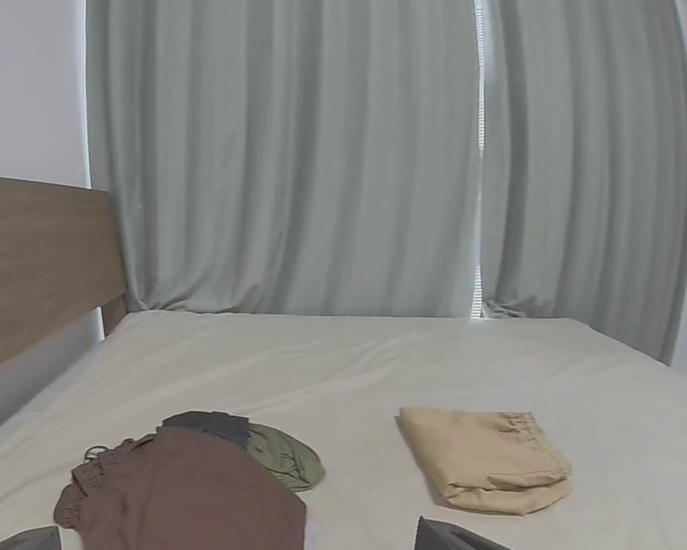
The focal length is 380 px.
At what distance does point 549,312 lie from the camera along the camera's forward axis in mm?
1756

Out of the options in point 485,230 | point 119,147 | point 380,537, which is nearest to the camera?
point 380,537

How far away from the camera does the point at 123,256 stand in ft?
4.193

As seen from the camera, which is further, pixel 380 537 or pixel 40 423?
pixel 40 423

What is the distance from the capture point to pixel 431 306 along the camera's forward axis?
1.636 metres

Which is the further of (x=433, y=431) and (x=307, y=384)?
(x=307, y=384)

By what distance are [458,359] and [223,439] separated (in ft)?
2.565

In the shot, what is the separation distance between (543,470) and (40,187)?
3.961 feet

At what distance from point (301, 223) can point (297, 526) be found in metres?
1.181

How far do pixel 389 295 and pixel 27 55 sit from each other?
149.0 cm

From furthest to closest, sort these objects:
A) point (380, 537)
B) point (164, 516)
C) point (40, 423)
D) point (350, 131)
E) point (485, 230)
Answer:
point (485, 230), point (350, 131), point (40, 423), point (380, 537), point (164, 516)

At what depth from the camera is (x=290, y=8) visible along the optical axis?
1.310 m

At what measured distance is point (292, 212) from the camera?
4.829 ft

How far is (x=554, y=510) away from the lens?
48.4cm

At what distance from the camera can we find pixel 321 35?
1.334 metres

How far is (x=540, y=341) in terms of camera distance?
134.9cm

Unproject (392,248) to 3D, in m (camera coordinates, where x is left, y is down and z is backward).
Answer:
(-0.194, -0.106, -1.551)

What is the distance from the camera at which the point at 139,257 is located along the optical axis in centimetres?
131.0

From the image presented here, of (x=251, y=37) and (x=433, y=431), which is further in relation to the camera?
(x=251, y=37)

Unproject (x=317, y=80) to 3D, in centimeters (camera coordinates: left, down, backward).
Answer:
(6.5, -71.3, -136.5)

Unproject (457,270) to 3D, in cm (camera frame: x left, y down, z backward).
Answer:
(-47.0, -2.3, -161.8)

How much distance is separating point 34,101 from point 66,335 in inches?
27.01

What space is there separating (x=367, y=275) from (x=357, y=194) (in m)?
0.314
